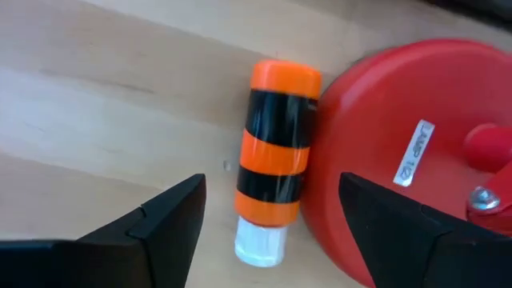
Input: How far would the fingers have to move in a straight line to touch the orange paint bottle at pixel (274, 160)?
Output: 1.5 cm
